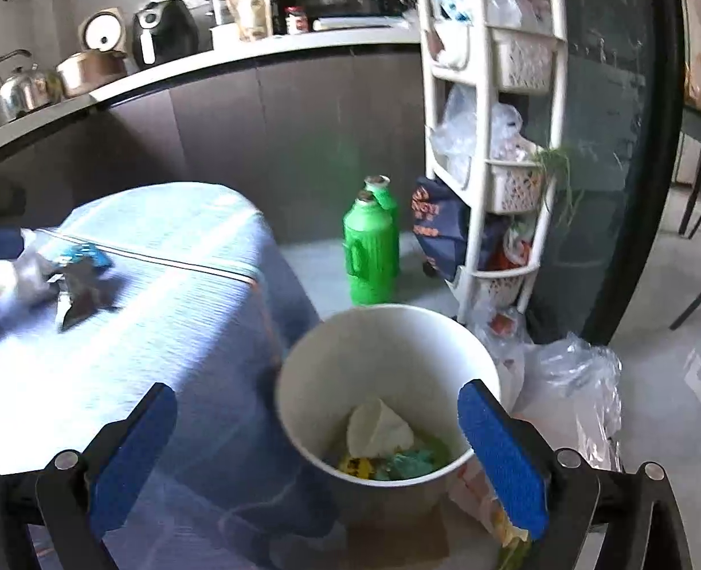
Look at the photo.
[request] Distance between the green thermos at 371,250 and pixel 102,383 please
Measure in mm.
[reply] 792 mm
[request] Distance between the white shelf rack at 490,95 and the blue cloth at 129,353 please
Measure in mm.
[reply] 702 mm
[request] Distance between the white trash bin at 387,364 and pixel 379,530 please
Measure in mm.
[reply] 240 mm
